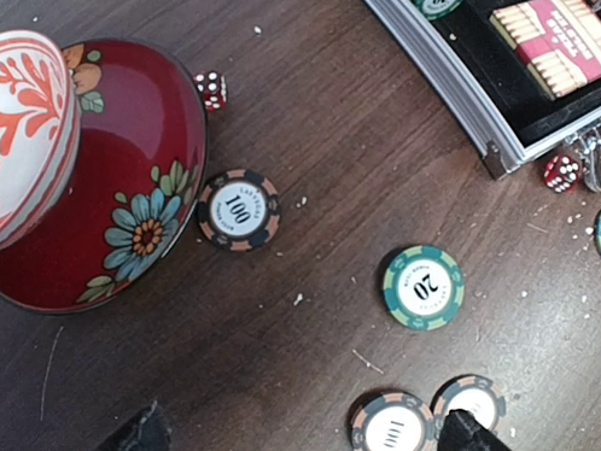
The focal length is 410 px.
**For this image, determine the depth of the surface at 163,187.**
That's 0.193 meters.

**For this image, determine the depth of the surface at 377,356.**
That's 0.181 meters.

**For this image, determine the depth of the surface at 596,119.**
That's 0.178 meters.

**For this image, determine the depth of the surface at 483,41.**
That's 0.212 meters.

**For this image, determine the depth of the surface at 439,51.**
That's 0.190 meters.

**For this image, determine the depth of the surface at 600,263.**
That's 0.191 meters.

